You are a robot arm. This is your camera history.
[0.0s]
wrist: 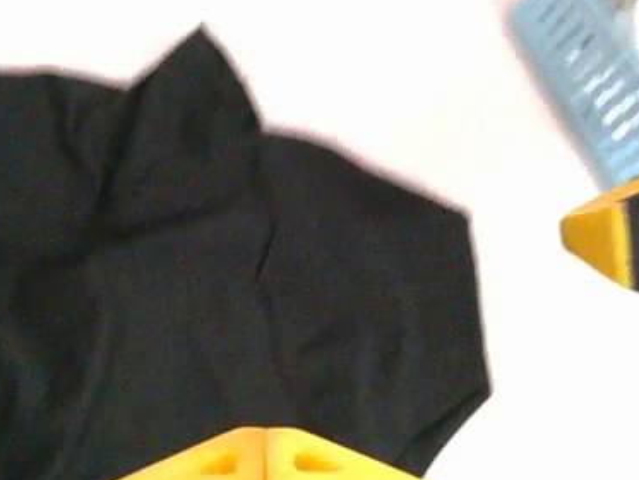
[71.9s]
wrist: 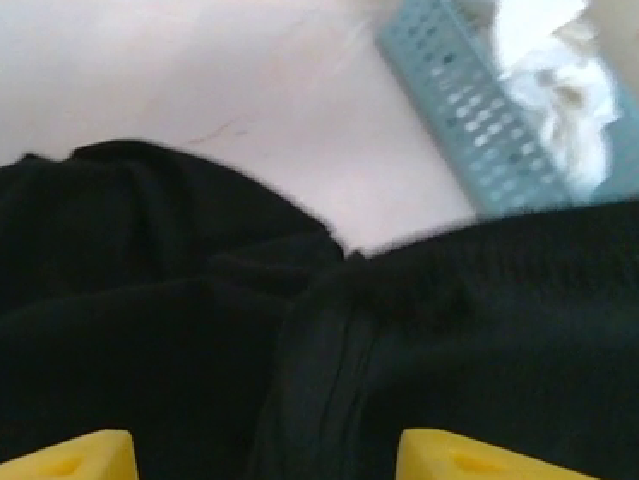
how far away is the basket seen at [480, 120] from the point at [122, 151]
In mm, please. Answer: 323 millimetres
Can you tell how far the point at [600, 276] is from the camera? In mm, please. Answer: 119 millimetres
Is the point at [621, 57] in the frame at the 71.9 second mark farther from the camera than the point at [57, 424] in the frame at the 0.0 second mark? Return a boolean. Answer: true
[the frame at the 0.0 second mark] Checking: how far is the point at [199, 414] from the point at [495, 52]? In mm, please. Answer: 421 millimetres
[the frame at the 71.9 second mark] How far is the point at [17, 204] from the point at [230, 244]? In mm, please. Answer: 117 millimetres
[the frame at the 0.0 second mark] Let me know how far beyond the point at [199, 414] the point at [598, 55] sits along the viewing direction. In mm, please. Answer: 221 millimetres
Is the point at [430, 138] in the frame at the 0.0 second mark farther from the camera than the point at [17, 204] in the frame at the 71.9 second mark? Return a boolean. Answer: true
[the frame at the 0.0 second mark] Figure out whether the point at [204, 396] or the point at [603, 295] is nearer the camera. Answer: the point at [204, 396]
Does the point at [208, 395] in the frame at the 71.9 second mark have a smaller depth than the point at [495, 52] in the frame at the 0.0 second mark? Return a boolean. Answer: true
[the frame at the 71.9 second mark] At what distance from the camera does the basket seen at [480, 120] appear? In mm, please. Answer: 570 millimetres
